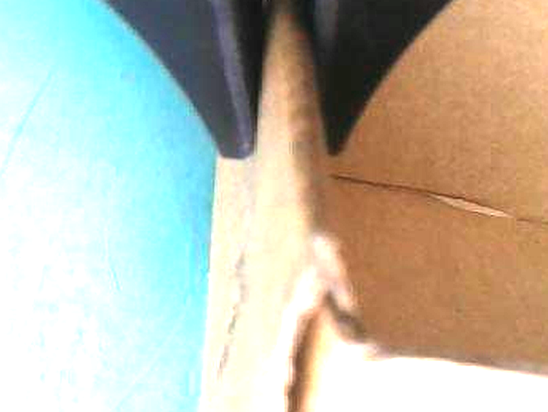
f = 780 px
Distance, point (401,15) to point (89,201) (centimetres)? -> 19
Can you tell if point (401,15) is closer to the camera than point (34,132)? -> Yes
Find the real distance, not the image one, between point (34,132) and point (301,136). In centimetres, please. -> 18
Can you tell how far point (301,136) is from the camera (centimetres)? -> 9
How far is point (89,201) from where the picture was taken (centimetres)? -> 26
